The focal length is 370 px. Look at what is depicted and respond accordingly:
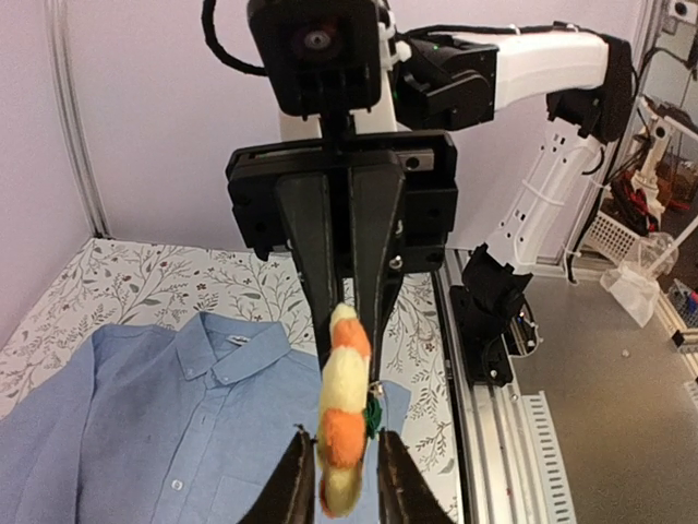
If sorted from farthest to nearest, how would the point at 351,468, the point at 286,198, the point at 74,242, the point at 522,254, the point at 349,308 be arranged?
the point at 74,242
the point at 522,254
the point at 286,198
the point at 349,308
the point at 351,468

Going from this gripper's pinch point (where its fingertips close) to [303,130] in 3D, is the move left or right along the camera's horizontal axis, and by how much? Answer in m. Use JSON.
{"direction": "left", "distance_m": 0.019}

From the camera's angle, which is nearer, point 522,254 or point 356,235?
point 356,235

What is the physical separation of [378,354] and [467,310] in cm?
44.4

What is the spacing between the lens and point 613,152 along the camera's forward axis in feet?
1.771

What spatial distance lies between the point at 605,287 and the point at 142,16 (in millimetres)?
1022

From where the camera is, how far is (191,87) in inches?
21.65

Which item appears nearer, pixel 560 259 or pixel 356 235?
pixel 356 235

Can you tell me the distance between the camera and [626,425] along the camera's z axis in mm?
402

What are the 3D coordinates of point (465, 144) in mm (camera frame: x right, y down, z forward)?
(205, -192, 596)

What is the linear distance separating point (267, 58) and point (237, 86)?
527mm

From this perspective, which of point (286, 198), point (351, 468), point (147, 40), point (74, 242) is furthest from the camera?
point (74, 242)

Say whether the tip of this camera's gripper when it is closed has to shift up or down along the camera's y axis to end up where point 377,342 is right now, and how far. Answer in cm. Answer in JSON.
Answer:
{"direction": "up", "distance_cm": 2.4}

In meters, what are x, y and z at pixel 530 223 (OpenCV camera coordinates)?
(0.223, -0.041, 0.409)

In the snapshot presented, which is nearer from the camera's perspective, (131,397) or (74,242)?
(131,397)

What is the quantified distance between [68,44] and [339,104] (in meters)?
0.724

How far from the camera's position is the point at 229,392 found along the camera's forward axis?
0.430 meters

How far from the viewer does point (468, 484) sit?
0.368 meters

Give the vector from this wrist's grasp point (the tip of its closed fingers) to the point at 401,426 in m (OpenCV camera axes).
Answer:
(0.068, 0.152, 0.321)

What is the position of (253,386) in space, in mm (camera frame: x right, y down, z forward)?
(-116, 163, 439)

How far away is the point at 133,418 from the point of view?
14.72 inches

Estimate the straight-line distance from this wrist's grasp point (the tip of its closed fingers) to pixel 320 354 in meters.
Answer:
0.032

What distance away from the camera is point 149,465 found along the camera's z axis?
1.101ft

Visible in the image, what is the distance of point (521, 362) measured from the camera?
1.646ft

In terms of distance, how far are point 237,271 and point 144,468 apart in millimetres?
367

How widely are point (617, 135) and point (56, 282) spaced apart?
0.907 meters

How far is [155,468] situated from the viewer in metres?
0.333
